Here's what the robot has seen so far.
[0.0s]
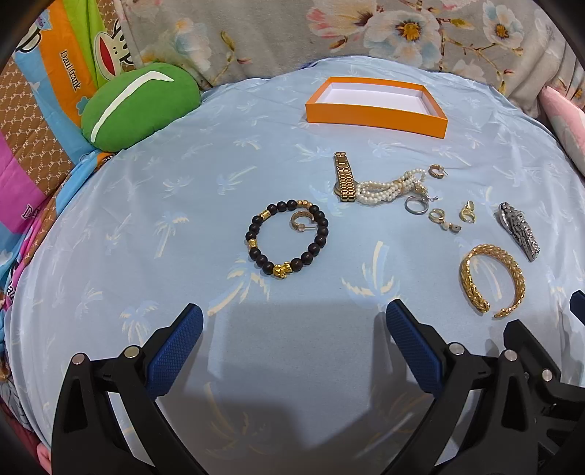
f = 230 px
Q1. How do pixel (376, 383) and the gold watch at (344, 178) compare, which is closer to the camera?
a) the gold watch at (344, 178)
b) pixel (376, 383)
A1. b

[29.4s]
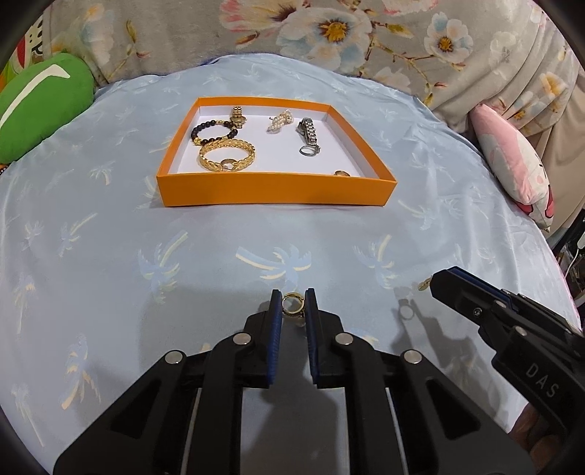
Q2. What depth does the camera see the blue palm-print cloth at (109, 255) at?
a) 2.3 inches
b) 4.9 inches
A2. b

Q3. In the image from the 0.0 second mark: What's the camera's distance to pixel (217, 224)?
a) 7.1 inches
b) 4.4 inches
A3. a

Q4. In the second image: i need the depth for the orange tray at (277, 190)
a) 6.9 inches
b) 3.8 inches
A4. a

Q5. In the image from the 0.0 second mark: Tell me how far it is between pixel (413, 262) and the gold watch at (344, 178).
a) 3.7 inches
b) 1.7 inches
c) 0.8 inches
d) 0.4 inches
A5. a

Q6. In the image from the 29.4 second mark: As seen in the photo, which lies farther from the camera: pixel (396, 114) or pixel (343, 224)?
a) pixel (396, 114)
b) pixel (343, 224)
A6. a

